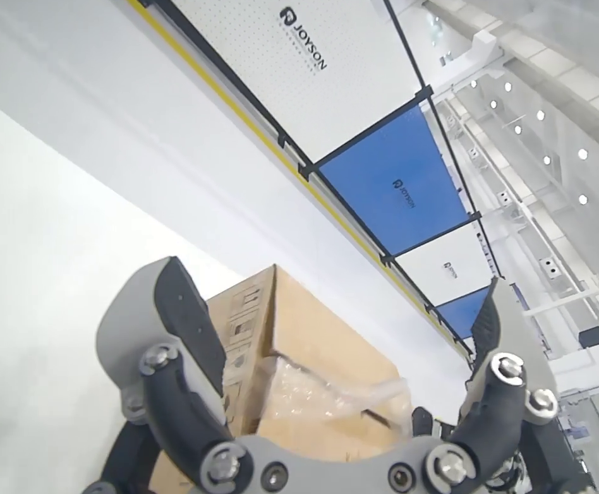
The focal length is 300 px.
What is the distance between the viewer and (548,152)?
7959 mm

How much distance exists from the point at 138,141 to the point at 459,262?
3.400m

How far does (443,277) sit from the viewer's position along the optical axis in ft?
12.019

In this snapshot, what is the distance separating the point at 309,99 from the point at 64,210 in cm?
211.6

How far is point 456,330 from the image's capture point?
4.638 m

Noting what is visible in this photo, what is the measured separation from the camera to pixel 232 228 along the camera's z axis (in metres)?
1.561

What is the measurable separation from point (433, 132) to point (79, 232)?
8.330ft

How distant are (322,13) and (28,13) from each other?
55.61 inches

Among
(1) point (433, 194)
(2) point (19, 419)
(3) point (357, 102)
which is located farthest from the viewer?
(1) point (433, 194)

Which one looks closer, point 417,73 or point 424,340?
point 417,73

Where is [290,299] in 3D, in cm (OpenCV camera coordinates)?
(-1.0, 5.7, 33.4)

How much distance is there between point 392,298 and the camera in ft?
10.419

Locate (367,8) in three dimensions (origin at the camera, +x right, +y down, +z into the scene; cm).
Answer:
(39.5, -142.7, 178.8)

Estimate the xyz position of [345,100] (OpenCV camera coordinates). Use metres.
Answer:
(0.332, -1.057, 2.189)

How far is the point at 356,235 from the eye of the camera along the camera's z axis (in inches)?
120.17

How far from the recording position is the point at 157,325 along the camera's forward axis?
3.06 inches

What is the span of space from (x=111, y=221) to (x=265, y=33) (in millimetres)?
1978

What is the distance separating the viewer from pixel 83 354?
311 mm

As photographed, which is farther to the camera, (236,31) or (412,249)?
(412,249)

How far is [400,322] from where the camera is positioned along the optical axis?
303.2cm

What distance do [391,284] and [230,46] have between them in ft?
8.649

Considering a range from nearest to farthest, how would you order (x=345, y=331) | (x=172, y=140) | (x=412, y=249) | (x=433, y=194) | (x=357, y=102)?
(x=345, y=331) → (x=172, y=140) → (x=357, y=102) → (x=433, y=194) → (x=412, y=249)
